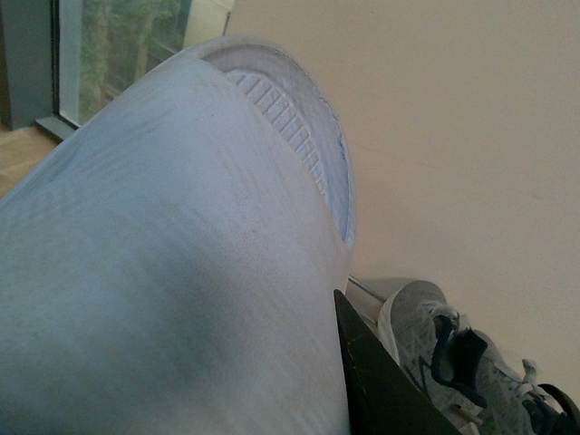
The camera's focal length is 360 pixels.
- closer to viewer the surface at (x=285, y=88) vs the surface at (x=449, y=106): The surface at (x=285, y=88).
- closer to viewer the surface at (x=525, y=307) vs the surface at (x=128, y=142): The surface at (x=128, y=142).
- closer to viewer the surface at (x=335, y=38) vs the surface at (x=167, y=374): The surface at (x=167, y=374).
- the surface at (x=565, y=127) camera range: 0.339 m.
